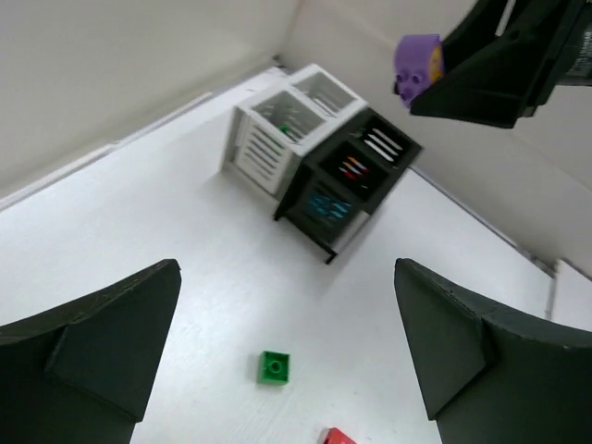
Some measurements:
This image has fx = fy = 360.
- Suppose you skip the purple lego at <418, 55> except when it is nearer the camera than the green lego at <274, 364>. Do you skip the purple lego at <418, 55>?
- No
- Advising a photographer using on-camera flash on two matching objects: which risks being overexposed, the green lego at <274, 364> or the purple lego at <418, 55>?
- The purple lego
- Which sits closer to the frame's left border: the green lego at <274, 364> or the purple lego at <418, 55>?
- The green lego
- A pointer held at the purple lego at <418, 55> should indicate the green lego at <274, 364>. Which way in the image does it aim horizontally, right or left?
- Left
